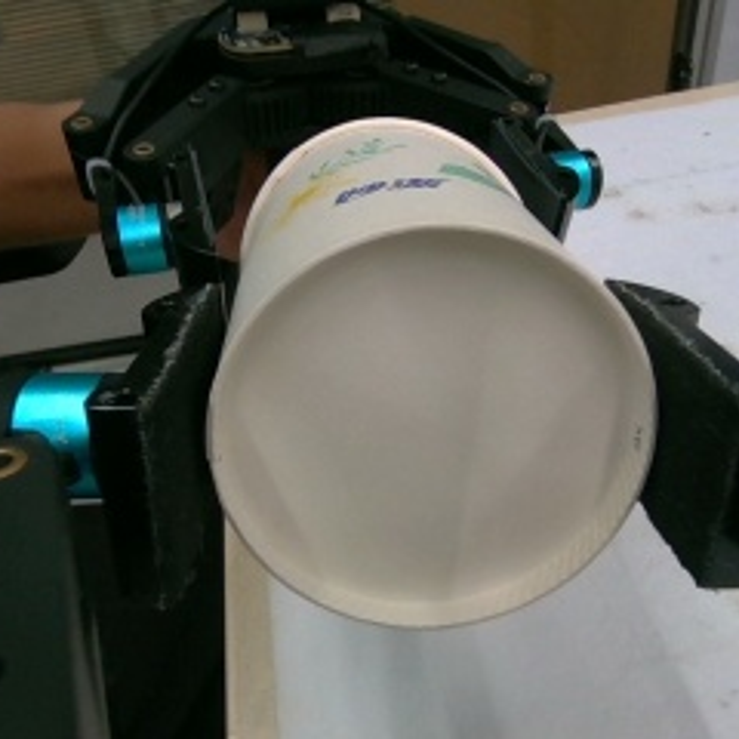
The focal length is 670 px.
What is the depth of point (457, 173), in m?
0.09
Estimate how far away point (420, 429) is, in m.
0.08
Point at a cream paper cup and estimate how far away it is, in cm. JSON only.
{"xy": [429, 429], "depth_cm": 7.9}
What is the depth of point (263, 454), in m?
0.08
